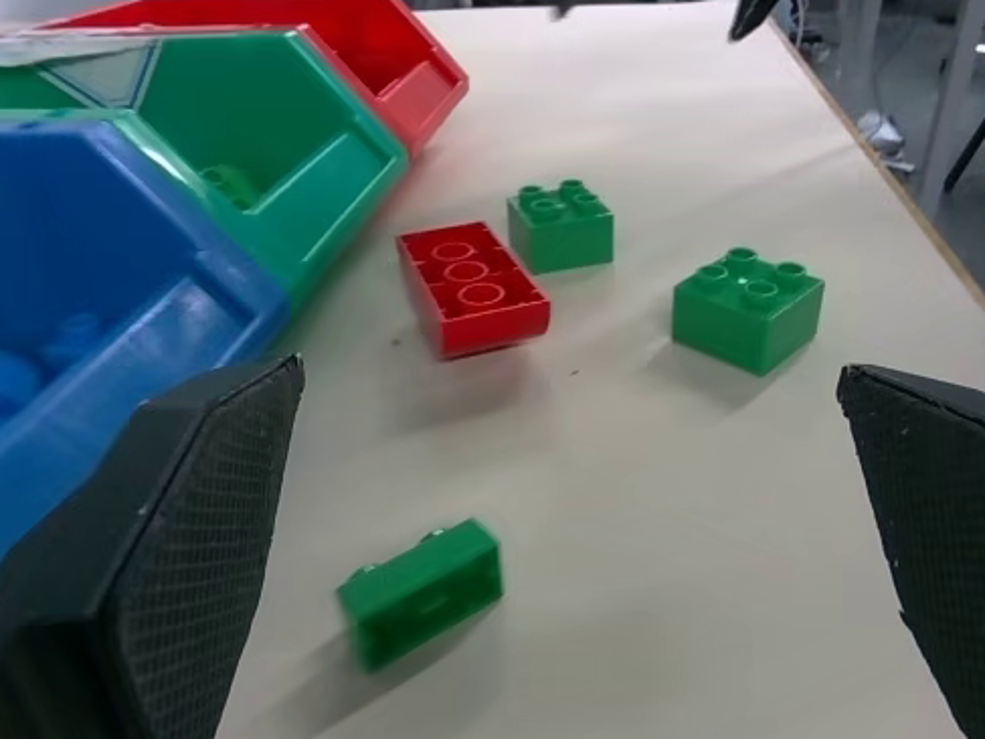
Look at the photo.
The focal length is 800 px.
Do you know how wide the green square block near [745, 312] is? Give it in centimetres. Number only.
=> 4.2
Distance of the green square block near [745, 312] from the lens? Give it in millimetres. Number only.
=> 223
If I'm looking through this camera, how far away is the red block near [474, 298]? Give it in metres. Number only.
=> 0.240
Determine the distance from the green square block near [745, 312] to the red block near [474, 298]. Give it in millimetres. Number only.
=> 79
